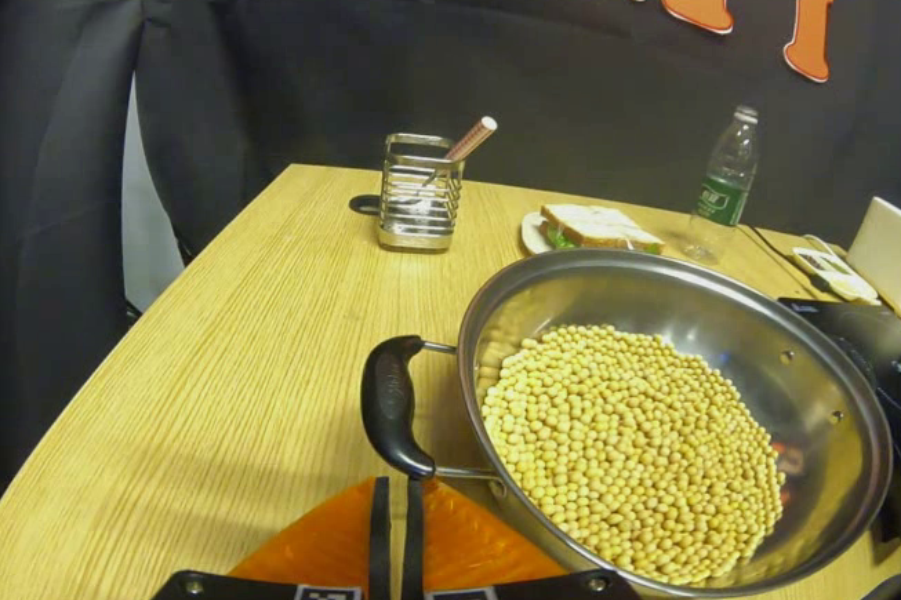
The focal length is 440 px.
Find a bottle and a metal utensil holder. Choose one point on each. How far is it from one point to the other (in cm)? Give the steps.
Bottle: pixel (731, 170), depth ≈ 38.8 cm
Metal utensil holder: pixel (420, 177), depth ≈ 37.7 cm
Gap in the image plane ≈ 37.1 cm
Depth gap = 38.8 − 37.7 = 1.1 cm
Straight-line distance = √(gap in the image plane² + depth gap²) = √(37.1² + 1.1²) = 37.1 cm
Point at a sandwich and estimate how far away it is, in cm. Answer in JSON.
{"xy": [578, 225], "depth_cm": 40.5}
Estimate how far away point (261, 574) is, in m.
0.078
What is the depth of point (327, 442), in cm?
21.2
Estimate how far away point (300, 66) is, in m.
0.643
